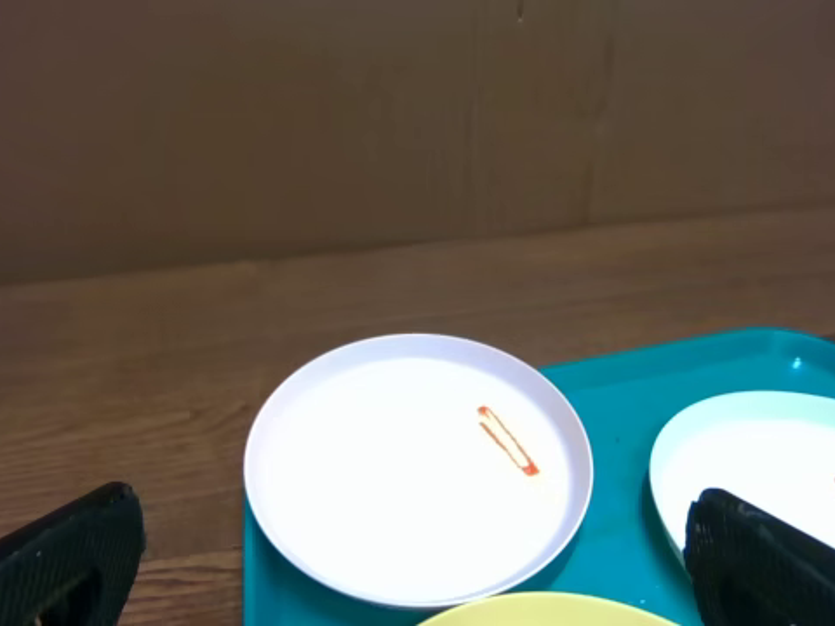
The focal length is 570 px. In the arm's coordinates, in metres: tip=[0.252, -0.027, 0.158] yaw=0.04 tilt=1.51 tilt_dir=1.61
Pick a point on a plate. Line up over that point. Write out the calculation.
Plate: pixel (418, 470)
Going straight down, the gripper lands: below the picture
Offset right in the picture ≈ -0.001 m
Offset up in the picture ≈ 0.171 m
Picture right, in the arm's axes = (cos(yaw), sin(yaw)) = (cos(0.04), sin(0.04)) = (0.999, 0.040)
Picture up, in the arm's axes = (-sin(yaw), cos(yaw)) = (-0.040, 0.999)
Move = offset right × picture right + offset up × picture up = -0.001 × (0.999, 0.040) + 0.171 × (-0.040, 0.999) = (-0.008, 0.171) m
Target = tip + move = (0.252, -0.027) + (-0.008, 0.171) = (0.244, 0.144) m
Distance to move = √((-0.008)² + 0.171²) = 0.171 m
Lined up to begin with (within 0.02 m)? 0.171 ≥ 0.02, so no
